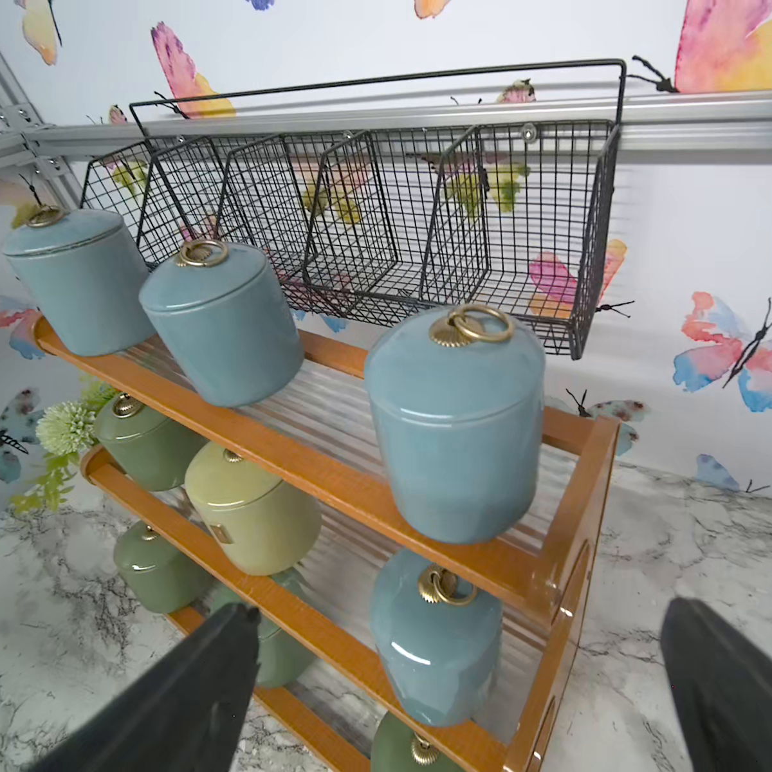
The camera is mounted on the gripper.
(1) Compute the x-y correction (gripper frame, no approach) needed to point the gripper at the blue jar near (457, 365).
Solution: left 0.3 cm and up 2.2 cm
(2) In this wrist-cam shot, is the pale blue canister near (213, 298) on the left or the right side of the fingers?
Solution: left
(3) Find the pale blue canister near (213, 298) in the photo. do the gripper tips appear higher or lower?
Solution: lower
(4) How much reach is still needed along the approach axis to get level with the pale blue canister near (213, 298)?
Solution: approx. 17.4 cm
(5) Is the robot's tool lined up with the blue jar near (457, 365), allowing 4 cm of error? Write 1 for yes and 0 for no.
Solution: 1
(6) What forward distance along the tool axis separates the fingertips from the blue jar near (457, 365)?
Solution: approx. 8.3 cm
